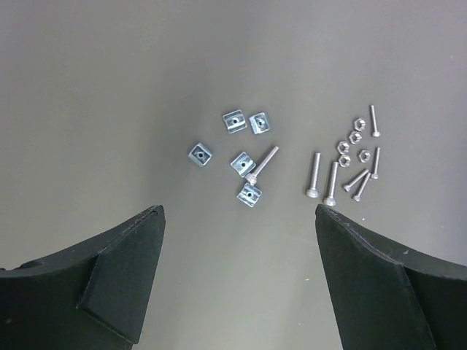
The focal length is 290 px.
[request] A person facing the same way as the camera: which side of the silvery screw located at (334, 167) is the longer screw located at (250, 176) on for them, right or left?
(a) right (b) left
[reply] b
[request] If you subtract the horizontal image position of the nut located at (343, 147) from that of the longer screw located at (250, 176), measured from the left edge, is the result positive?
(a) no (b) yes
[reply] a
